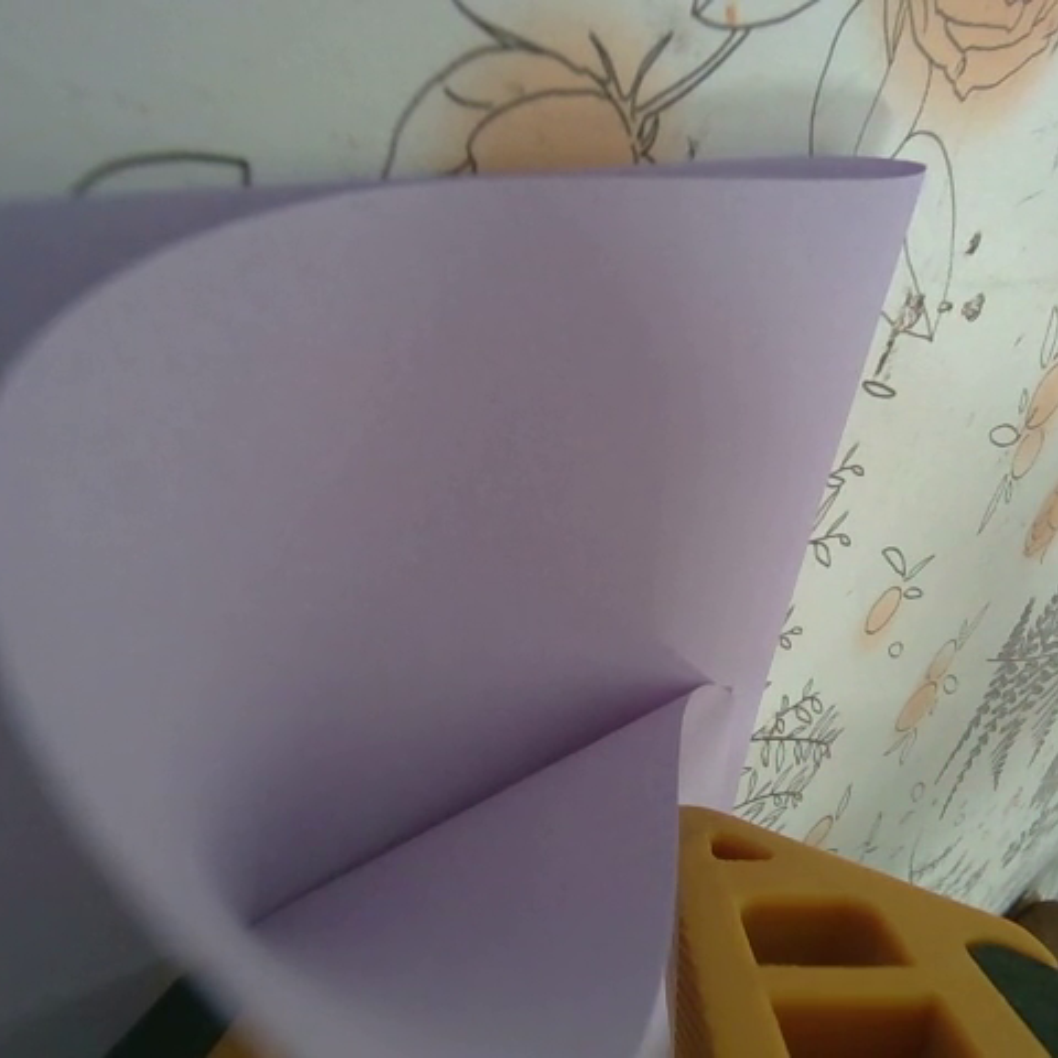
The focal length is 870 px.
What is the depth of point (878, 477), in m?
0.105
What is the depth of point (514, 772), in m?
0.085
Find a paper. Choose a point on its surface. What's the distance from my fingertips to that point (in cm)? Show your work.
Where the fingertips would meet: pixel (616, 852), depth: about 9.3 cm
Paper: pixel (391, 497), depth: about 6.0 cm
Forward = object depth - fingertip depth = 6.0 - 9.3 = -3.3 cm
Right of the fingertips: about -1.6 cm
Down from the fingertips: about -3.7 cm
Distance = sqrt(forward^2 + right^2 + down^2) = sqrt((-3.3)^2 + (-1.6)^2 + (-3.7)^2) = 5.2 cm
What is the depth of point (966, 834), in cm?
25.5
